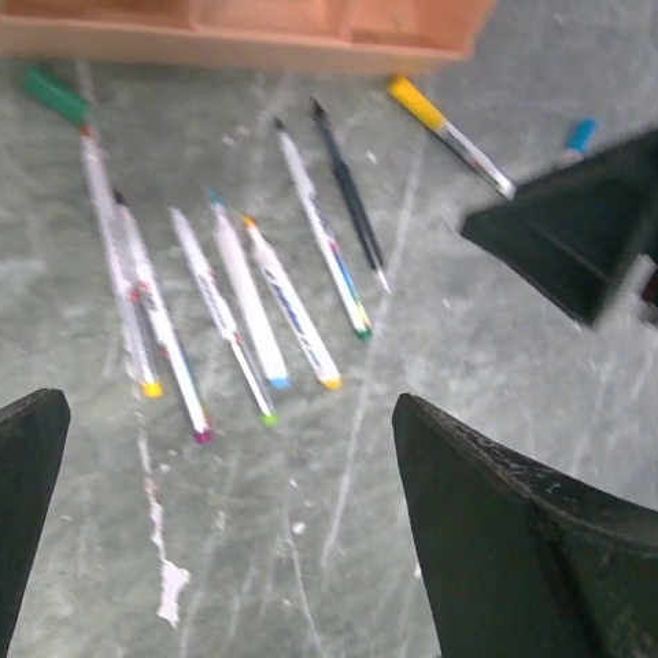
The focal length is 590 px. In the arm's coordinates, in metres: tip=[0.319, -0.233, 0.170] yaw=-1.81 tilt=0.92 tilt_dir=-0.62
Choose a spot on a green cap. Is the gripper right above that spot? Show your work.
Green cap: at (47, 88)
Where the gripper would land: (97, 350)
Error right in the picture ≈ -0.025 m
Error up in the picture ≈ 0.120 m
Picture right, in the arm's axes = (cos(yaw), sin(yaw)) = (cos(-1.81), sin(-1.81)) = (-0.237, -0.972)
Picture up, in the arm's axes = (-sin(yaw), cos(yaw)) = (0.972, -0.237)
Move = error right × picture right + error up × picture up = -0.025 × (-0.237, -0.972) + 0.120 × (0.972, -0.237) = (0.123, -0.004) m
Target = tip + move = (0.319, -0.233) + (0.123, -0.004) = (0.442, -0.237) m
Length of the move = √(0.123² + (-0.004)²) = 0.123 m
Lined up (within 0.02 m)? 0.123 ≥ 0.02, so no
